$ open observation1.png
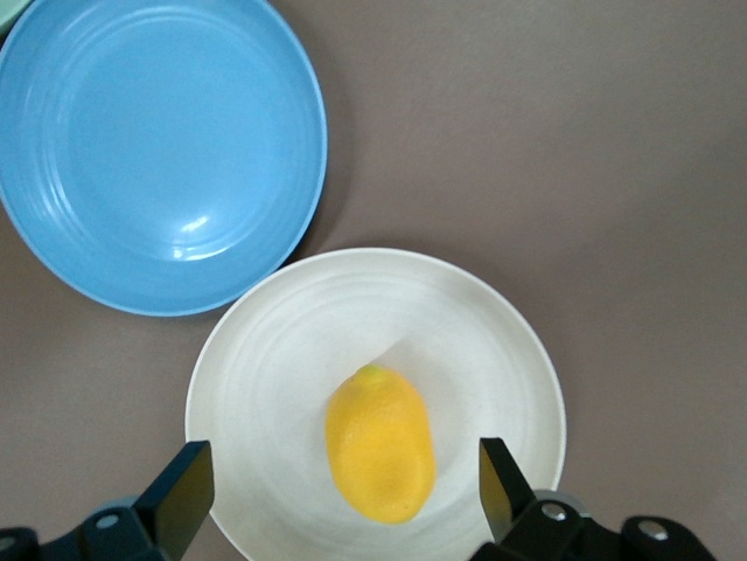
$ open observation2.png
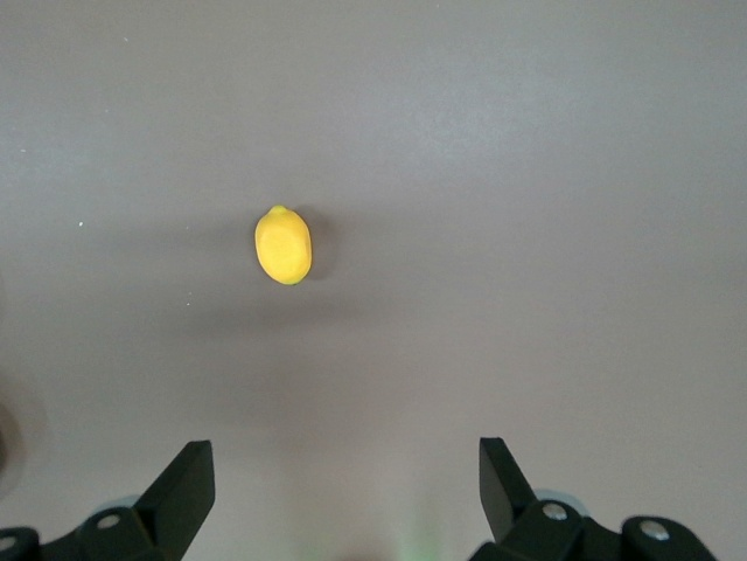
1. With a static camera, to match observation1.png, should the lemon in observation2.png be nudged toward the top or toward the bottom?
Toward the bottom.
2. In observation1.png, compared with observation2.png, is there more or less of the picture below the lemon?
Less.
